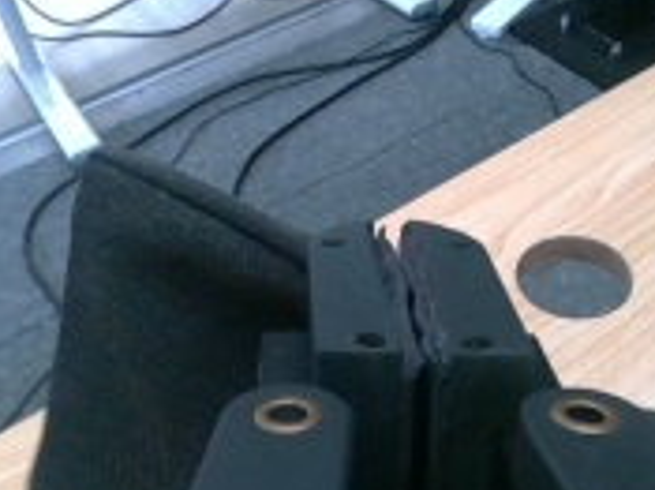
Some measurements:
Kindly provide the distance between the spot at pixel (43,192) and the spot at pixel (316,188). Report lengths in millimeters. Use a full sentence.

The spot at pixel (43,192) and the spot at pixel (316,188) are 512 mm apart.

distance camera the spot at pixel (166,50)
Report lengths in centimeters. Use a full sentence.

The spot at pixel (166,50) is at a depth of 183.0 cm.

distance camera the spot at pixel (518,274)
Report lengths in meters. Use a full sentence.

The distance from the camera to the spot at pixel (518,274) is 0.364 m.

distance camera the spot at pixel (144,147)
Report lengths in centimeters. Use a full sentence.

Relative to the camera, the spot at pixel (144,147) sits at a depth of 159.1 cm.

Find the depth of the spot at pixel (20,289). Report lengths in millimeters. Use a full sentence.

From the lens, the spot at pixel (20,289) is about 1339 mm away.

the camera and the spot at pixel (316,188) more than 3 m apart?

no

